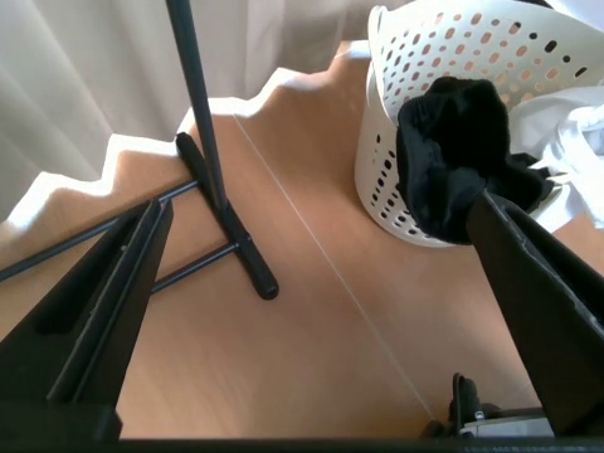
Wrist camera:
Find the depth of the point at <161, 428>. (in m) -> 0.687 metres
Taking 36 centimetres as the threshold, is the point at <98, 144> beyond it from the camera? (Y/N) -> Y
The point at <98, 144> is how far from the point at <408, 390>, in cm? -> 75.4 centimetres
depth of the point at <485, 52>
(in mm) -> 785 millimetres
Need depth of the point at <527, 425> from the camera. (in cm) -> 52.2 centimetres
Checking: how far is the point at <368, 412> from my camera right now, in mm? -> 732 millimetres
